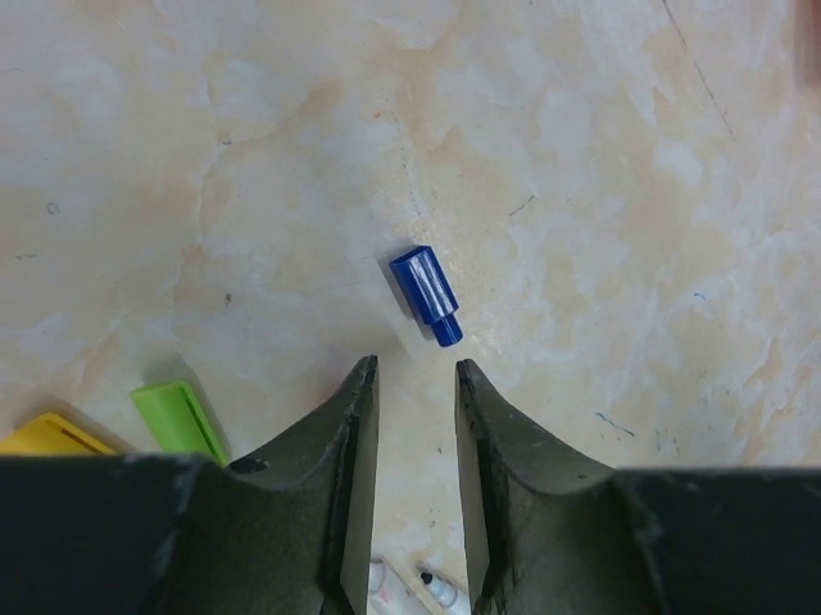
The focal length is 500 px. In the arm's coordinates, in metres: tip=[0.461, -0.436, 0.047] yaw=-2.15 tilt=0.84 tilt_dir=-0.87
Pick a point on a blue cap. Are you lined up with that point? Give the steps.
Blue cap: pixel (420, 276)
Where the gripper would land if lowered vertically: (399, 359)
Offset right in the image ≈ 0.004 m
Offset up in the image ≈ 0.029 m
Image right, in the arm's axes = (cos(yaw), sin(yaw)) = (cos(-2.15), sin(-2.15)) = (-0.547, -0.837)
Image up, in the arm's axes = (-sin(yaw), cos(yaw)) = (0.837, -0.547)
Move = offset right × image right + offset up × image up = 0.004 × (-0.547, -0.837) + 0.029 × (0.837, -0.547) = (0.022, -0.019) m
Target = tip + move = (0.461, -0.436) + (0.022, -0.019) = (0.483, -0.455) m
Distance to move = √(0.022² + (-0.019)²) = 0.029 m
Lined up (within 0.02 m)? 0.029 ≥ 0.02, so no
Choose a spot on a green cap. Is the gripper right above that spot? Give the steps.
Green cap: pixel (169, 406)
Where the gripper would land if lowered vertically: (399, 359)
Offset right in the image ≈ -0.071 m
Offset up in the image ≈ -0.008 m
Image right, in the arm's axes = (cos(yaw), sin(yaw)) = (cos(-2.15), sin(-2.15)) = (-0.547, -0.837)
Image up, in the arm's axes = (-sin(yaw), cos(yaw)) = (0.837, -0.547)
Move = offset right × image right + offset up × image up = -0.071 × (-0.547, -0.837) + (-0.008) × (0.837, -0.547) = (0.032, 0.064) m
Target = tip + move = (0.461, -0.436) + (0.032, 0.064) = (0.493, -0.372) m
Distance to move = √(0.032² + 0.064²) = 0.072 m
Lined up (within 0.02 m)? 0.072 ≥ 0.02, so no
